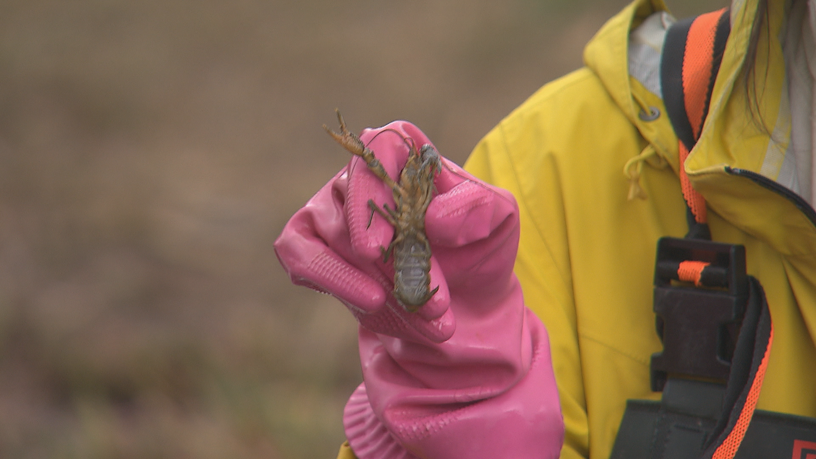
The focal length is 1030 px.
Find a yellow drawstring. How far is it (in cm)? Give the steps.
Position in the image: (638, 170)
Edge pixels: (627, 198), (653, 147)
Span in pixels = sqrt((653 - 627)^2 + (198 - 147)^2) = 57 px
Real span: about 3.3 cm
Distance = focal length * real span / span in pixels = 1030 * 3.3 / 57 = 59.6 cm
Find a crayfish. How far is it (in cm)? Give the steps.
Position in the image: (403, 215)
Edge pixels: (338, 110), (424, 303)
Span in pixels = sqrt((424 - 338)^2 + (303 - 110)^2) = 211 px
Real span: about 10.3 cm
Distance = focal length * real span / span in pixels = 1030 * 10.3 / 211 = 50.3 cm
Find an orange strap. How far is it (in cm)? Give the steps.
Position in the image: (697, 94)
Edge pixels: (695, 219), (704, 15)
Span in pixels = sqrt((704 - 695)^2 + (219 - 15)^2) = 204 px
Real span: about 11.7 cm
Distance = focal length * real span / span in pixels = 1030 * 11.7 / 204 = 59.1 cm
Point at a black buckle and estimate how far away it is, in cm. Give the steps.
Position in the image: (697, 310)
Edge pixels: (689, 375), (708, 241)
Span in pixels = sqrt((708 - 689)^2 + (375 - 241)^2) = 135 px
Real span: about 7.5 cm
Distance = focal length * real span / span in pixels = 1030 * 7.5 / 135 = 57.2 cm
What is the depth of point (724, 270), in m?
0.562
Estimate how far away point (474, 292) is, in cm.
54.1
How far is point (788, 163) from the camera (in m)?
0.585
